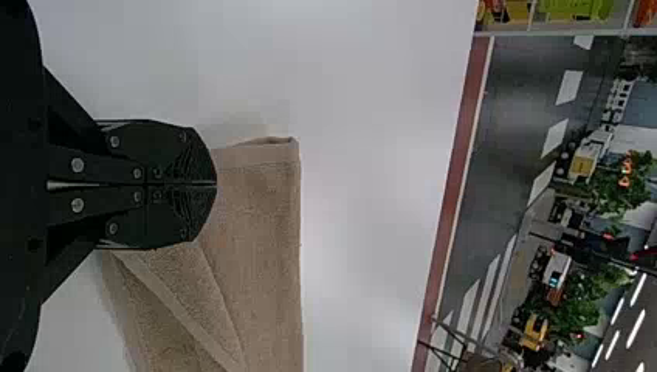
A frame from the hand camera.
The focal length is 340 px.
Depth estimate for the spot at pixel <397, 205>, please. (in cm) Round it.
49 centimeters.
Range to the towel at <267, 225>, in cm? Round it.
29 centimeters.
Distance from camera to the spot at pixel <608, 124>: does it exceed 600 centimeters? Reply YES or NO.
YES.
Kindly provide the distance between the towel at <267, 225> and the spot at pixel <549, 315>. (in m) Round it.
11.18 meters.
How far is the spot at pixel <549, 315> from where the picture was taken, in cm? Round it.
901 centimeters.
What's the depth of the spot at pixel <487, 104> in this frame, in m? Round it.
3.06 meters.
